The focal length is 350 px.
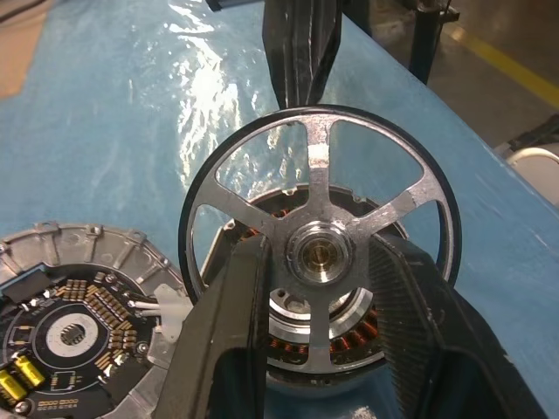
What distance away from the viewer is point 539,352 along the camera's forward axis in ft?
0.49

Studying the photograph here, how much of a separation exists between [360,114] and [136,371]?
0.12 m

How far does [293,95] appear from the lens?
13.5cm

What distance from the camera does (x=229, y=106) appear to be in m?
0.28

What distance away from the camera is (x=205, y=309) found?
69mm

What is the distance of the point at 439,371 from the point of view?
0.06 m

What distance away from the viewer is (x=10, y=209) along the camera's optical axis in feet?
0.83

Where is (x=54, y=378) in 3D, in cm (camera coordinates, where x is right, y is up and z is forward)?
(-7.5, -5.5, 11.2)

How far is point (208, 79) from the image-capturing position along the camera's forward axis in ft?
1.03

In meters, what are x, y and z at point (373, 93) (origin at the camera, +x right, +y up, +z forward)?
(0.074, 0.095, 0.274)

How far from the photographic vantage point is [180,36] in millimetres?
373

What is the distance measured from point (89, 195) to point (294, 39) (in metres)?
0.19

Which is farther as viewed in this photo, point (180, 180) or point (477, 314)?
point (180, 180)

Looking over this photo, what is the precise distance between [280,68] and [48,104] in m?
0.31

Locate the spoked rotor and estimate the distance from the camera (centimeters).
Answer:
[319,236], 10.1 centimeters

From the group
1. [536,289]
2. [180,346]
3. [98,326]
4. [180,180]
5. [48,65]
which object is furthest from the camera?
[48,65]

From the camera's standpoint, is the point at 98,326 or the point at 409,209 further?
the point at 98,326
